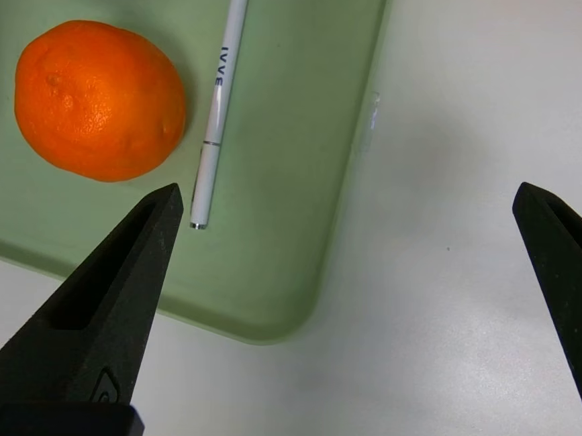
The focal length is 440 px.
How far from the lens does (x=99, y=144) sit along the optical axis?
0.189 m

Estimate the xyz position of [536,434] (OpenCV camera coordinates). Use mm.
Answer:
(121, 107, 208)

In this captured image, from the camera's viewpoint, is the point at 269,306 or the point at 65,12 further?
the point at 65,12

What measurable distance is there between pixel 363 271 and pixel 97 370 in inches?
6.73

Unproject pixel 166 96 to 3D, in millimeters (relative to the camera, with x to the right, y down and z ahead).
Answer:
(-58, -57, 205)

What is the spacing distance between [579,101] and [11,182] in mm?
324

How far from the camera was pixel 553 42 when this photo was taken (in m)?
0.198

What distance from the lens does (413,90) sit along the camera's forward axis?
216mm

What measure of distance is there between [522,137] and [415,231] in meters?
0.068

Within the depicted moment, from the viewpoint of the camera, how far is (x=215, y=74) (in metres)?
0.241

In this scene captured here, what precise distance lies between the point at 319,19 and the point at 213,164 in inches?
3.71

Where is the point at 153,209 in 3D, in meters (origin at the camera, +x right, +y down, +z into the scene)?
(-0.033, -0.002, 0.105)

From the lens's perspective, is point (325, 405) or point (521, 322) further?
point (325, 405)

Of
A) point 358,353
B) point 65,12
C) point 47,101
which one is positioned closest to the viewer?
point 47,101

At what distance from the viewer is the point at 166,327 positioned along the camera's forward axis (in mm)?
259

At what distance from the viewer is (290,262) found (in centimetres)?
23.5

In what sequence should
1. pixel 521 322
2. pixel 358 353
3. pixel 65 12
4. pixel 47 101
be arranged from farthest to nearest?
pixel 65 12 > pixel 358 353 > pixel 521 322 > pixel 47 101

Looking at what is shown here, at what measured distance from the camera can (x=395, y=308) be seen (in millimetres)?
223

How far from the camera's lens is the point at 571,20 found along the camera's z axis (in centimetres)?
19.6

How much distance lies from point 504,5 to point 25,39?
0.274 meters

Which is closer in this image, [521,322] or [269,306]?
[521,322]

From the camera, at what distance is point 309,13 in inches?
8.89

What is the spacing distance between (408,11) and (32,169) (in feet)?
0.784
